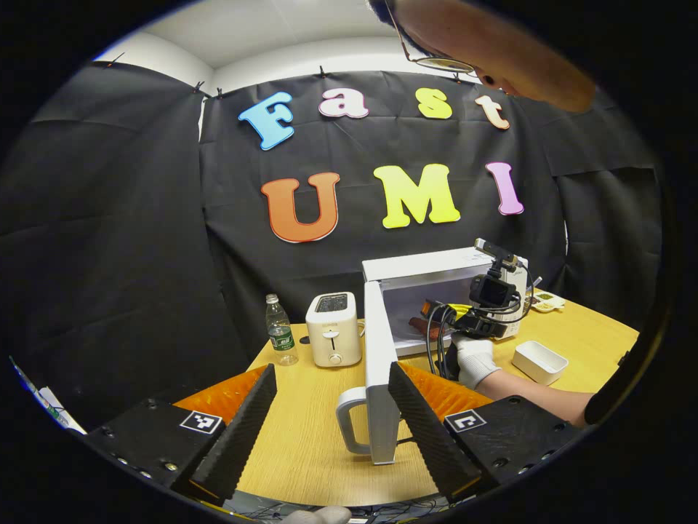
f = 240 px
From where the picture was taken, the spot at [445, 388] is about 101 millimeters away.
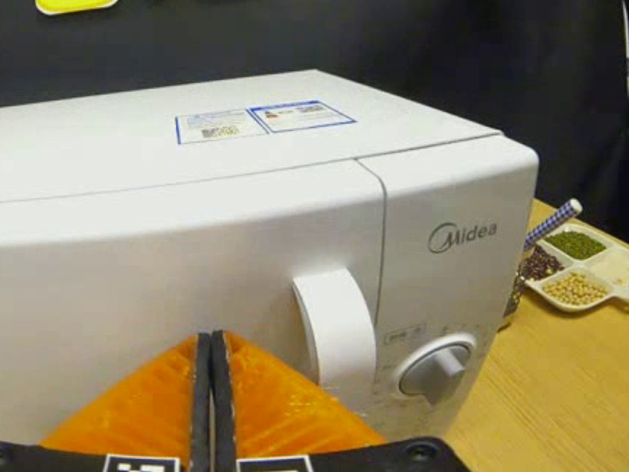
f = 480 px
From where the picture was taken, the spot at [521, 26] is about 630 millimeters away.
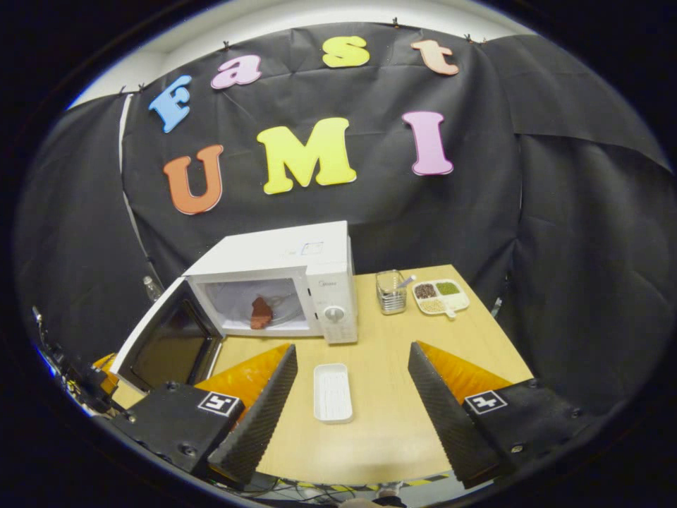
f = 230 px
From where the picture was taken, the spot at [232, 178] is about 789 millimeters away.
